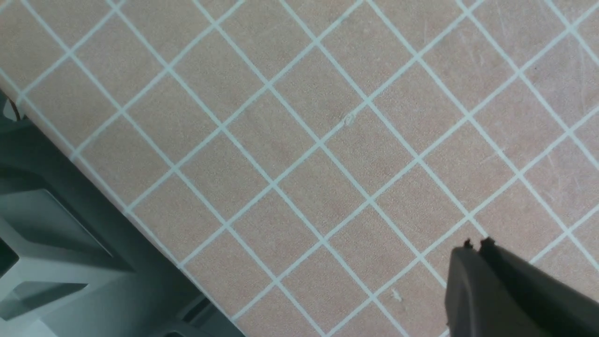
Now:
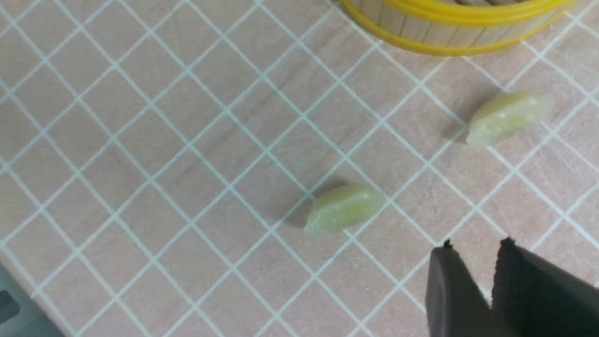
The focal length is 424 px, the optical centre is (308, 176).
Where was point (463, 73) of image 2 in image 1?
out of view
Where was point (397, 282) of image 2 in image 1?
[411, 58]
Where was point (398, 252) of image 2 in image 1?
[416, 22]
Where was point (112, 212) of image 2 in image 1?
out of view
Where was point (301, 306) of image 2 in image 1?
[294, 80]
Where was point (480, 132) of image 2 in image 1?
out of view
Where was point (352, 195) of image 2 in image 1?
out of view
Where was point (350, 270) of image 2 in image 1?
[356, 39]
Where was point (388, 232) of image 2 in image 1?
out of view
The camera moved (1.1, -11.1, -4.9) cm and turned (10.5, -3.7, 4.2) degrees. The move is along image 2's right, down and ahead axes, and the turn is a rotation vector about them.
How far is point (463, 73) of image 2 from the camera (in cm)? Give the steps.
In image 1: out of view, so can't triangulate
Estimated depth ~ 34.1 cm
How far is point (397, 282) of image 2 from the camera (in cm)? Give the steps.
In image 1: (411, 58)
Lens distortion: small
Corrected for the turn = (411, 58) rotated by (-10.5, 3.7, -4.2) degrees = (430, 129)
Shift in y = 129 - 282 = -153 px
Pixels from centre = 129 - 176 = -47 px
Depth = (focal length * move down - pixels from centre * move ahead) / shift = (424 * (-11.1) - (-47) * (-4.9)) / (-153) = (-4706.4 - 230.3) / (-153) = -4936.7 / (-153) = 32.3 cm
